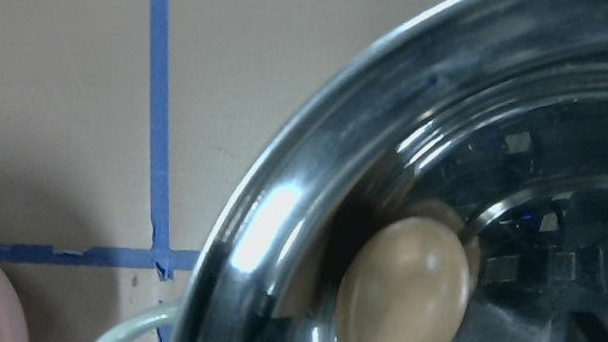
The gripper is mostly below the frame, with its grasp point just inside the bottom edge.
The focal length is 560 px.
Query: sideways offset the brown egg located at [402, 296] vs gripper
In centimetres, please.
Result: 0.6 cm left
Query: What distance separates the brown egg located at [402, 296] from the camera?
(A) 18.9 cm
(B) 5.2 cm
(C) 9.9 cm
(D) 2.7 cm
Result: A
